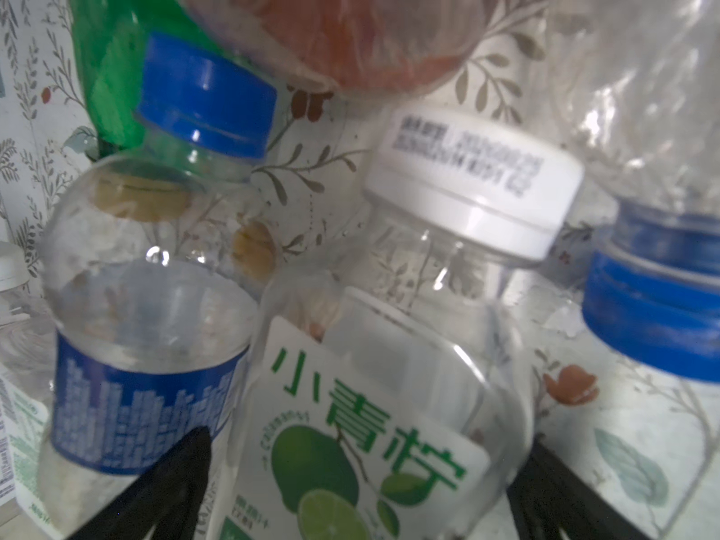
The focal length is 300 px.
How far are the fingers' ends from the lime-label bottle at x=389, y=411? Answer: Roughly 4.2 cm.
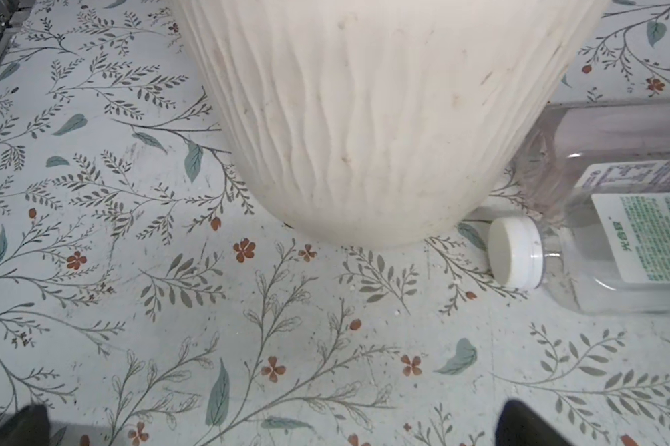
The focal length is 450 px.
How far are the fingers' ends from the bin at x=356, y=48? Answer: Roughly 11.9 cm.
